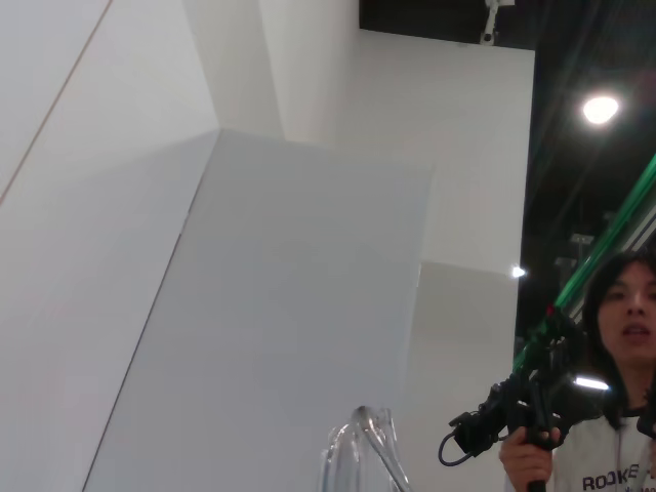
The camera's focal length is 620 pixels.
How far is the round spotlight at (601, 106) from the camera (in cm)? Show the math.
Real size ≈ 17.5 cm
Endpoints: (601, 94), (601, 125)
Apparent size = 125 - 94 = 31 px
Distance from the camera = focal length * real size / apparent size = 620 * 17.5 / 31 = 350.0 cm
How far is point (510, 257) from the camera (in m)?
2.178
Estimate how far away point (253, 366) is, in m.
0.915
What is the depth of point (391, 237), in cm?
102.9
